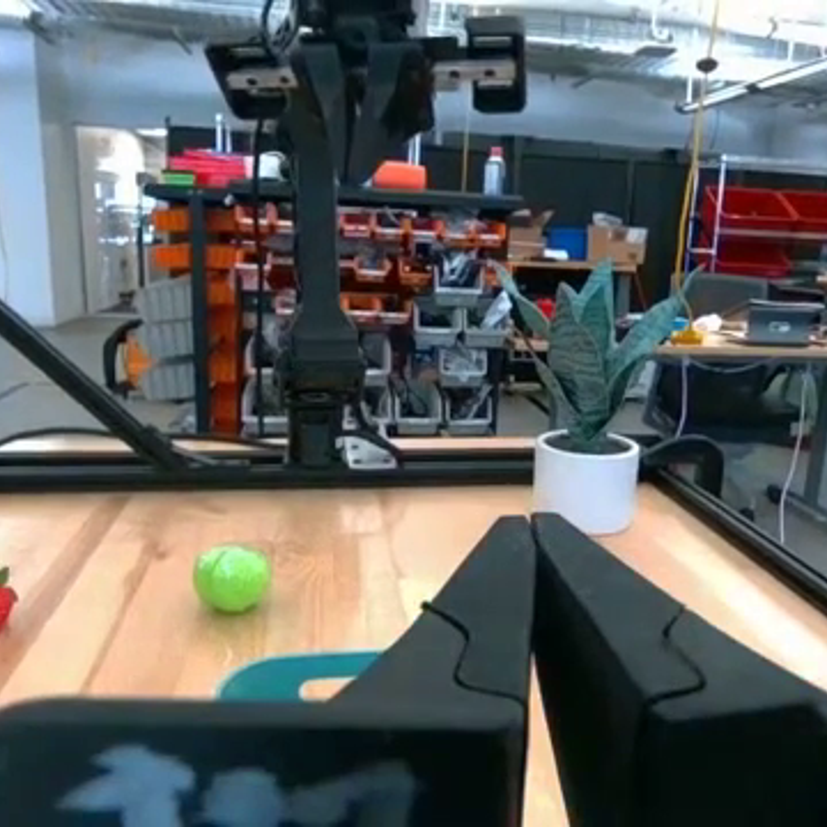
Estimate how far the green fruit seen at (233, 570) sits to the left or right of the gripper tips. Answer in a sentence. Centering the tool tip on the green fruit seen at (233, 570) calls for a sideways translation of 16.0 centimetres to the left.
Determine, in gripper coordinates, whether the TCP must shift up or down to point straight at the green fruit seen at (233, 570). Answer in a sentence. In the gripper's frame, the vertical direction toward the green fruit seen at (233, 570) is down.
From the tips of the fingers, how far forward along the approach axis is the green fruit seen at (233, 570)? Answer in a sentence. Along the gripper's pointing direction, the green fruit seen at (233, 570) lies ahead of the fingertips by 33.1 centimetres.
